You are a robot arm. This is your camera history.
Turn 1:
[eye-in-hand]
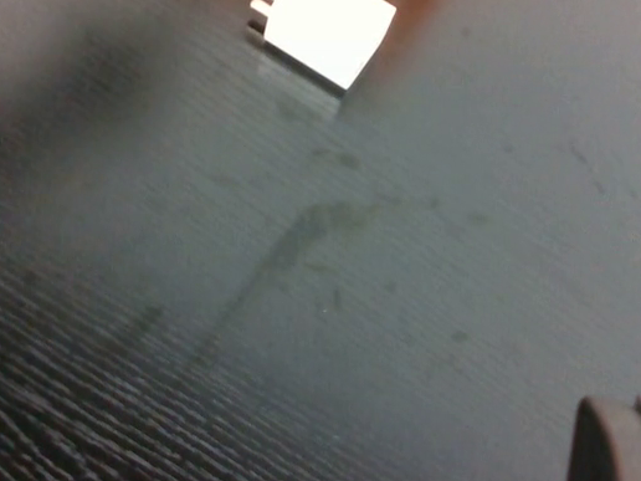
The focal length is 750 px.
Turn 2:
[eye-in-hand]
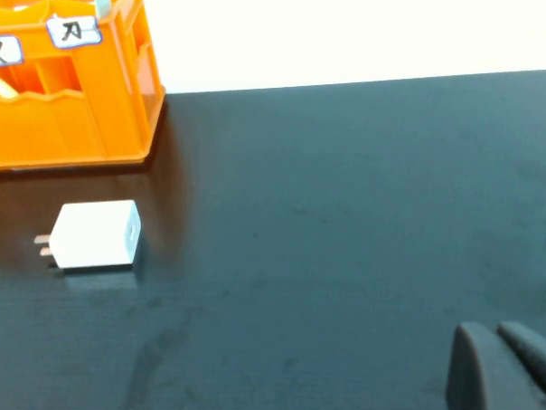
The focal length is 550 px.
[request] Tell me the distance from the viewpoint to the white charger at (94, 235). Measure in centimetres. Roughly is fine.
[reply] 40
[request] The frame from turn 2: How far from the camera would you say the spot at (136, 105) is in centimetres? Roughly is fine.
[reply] 50
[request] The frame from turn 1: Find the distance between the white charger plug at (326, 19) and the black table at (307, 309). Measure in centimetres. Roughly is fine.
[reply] 16
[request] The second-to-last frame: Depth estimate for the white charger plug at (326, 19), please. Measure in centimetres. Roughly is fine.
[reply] 40
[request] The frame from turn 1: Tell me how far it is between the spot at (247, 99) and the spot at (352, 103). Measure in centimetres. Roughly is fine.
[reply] 6
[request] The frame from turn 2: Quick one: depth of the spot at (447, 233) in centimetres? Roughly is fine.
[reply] 43
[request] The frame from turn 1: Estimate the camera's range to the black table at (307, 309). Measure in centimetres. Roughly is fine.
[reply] 35
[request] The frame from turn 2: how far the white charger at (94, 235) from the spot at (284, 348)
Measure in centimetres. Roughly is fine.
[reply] 16
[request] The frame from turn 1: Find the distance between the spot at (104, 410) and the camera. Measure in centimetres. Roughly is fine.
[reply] 30
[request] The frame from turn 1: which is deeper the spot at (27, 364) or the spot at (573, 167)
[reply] spot at (573, 167)
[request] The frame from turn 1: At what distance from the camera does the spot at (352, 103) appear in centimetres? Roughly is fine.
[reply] 41
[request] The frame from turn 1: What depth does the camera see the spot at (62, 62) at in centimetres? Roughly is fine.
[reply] 37
